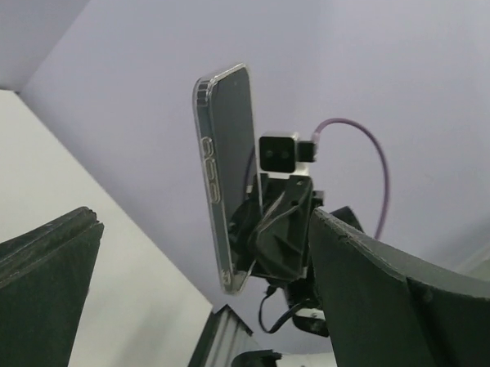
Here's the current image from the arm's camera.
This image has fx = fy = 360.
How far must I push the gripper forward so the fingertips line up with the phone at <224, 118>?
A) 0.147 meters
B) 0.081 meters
B
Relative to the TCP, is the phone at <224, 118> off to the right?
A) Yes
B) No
A
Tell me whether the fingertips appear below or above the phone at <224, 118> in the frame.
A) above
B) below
B
